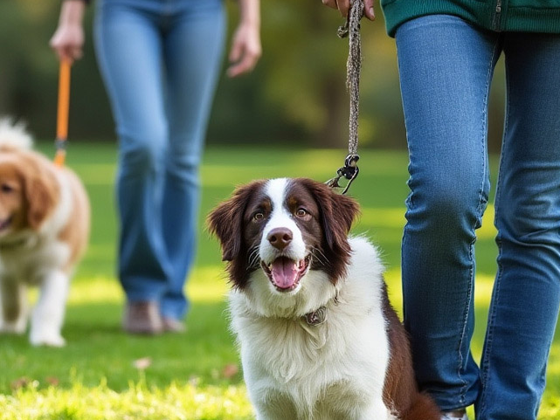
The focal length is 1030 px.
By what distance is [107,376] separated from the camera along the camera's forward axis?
17.4 ft

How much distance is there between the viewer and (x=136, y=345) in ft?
20.4

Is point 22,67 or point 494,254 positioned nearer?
point 494,254

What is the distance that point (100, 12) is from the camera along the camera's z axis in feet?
20.8

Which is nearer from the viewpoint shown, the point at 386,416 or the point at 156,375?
the point at 386,416

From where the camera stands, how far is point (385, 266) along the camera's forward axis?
356 centimetres

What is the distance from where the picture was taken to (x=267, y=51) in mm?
33761

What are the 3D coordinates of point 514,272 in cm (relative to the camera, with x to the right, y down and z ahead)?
(81, 22, 362)

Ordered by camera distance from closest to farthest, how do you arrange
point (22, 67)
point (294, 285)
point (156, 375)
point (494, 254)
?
point (294, 285) → point (156, 375) → point (494, 254) → point (22, 67)

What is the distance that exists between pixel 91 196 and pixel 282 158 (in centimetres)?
1276

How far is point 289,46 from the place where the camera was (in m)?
33.1

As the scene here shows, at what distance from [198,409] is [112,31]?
102 inches

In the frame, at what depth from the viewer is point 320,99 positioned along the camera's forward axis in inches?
1549

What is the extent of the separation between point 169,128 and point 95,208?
10.6 meters

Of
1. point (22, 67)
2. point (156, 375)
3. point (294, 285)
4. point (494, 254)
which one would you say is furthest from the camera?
point (22, 67)

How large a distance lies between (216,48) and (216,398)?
8.25 ft

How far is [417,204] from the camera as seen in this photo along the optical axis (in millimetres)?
3376

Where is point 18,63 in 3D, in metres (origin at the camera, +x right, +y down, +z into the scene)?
(-11.67, -6.57, 45.86)

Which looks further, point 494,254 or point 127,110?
point 494,254

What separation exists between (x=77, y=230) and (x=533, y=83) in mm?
4151

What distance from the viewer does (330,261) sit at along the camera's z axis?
333cm

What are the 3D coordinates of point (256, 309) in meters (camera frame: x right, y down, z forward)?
(-0.08, 0.32, 3.34)

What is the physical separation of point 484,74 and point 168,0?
3232 mm
